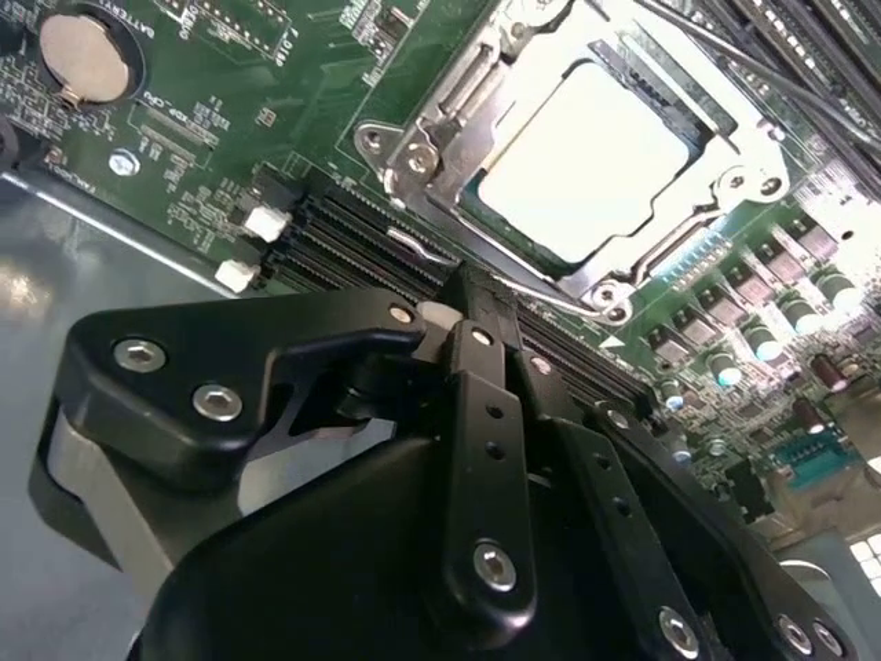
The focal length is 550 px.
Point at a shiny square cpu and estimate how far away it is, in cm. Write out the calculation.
Location: (596, 164)
Edges: (530, 238), (644, 103)
Size in pixels = √((644 − 530)² + (238 − 103)²) = 177 px
Real size ≈ 4.4 cm
Depth = focal length × real size / size in pixels = 550 × 4.4 / 177 = 13.7 cm
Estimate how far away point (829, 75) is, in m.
0.13
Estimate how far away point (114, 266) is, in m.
0.16
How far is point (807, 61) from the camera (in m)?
0.13
